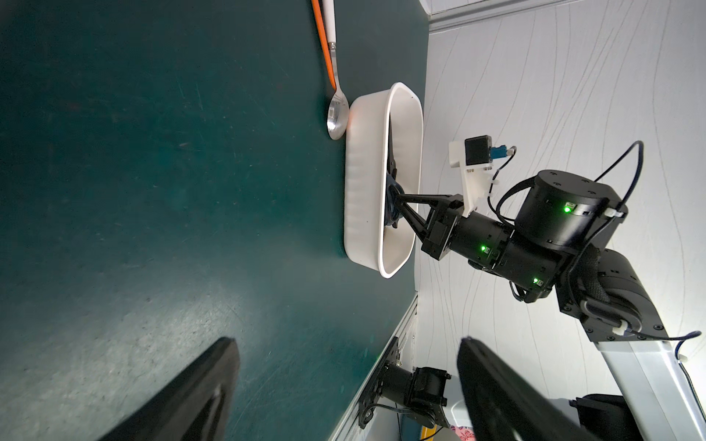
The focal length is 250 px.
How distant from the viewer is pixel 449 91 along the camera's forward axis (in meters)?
0.646

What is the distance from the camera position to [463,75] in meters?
0.626

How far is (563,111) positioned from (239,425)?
0.766 m

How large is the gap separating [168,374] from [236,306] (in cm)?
5.7

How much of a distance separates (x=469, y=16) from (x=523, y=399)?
0.753 meters

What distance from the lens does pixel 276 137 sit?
0.738 feet

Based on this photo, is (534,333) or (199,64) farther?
(534,333)

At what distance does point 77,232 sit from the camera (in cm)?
12.2

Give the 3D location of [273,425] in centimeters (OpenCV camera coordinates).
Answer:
(-8.1, 21.1, 26.3)

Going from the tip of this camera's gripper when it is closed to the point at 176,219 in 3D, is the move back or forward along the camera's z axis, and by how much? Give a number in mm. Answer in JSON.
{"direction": "forward", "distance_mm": 65}

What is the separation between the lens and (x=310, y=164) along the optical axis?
10.58 inches

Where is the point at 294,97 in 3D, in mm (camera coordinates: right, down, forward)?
(-53, -105, 239)

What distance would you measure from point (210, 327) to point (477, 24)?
2.539ft

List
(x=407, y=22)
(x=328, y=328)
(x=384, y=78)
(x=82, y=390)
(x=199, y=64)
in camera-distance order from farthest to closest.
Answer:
(x=407, y=22), (x=384, y=78), (x=328, y=328), (x=199, y=64), (x=82, y=390)

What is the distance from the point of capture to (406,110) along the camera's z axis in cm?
38.1

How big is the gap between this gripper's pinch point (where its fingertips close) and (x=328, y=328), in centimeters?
26.2

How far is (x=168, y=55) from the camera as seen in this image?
147mm

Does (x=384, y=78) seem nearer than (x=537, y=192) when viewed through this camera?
No

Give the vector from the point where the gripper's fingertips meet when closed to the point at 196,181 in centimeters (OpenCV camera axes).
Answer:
(-10.4, -7.1, 7.4)

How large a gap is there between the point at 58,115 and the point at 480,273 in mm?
778

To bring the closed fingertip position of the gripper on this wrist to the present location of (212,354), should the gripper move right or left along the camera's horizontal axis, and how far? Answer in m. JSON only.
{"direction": "left", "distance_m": 0.045}

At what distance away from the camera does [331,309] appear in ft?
1.119

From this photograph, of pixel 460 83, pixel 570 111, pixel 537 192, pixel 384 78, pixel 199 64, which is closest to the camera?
pixel 199 64

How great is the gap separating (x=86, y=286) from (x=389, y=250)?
36.0cm

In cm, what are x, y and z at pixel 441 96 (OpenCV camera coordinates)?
(24.5, -29.2, 65.7)

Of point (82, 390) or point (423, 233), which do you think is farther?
point (423, 233)

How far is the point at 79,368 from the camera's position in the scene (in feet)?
0.416
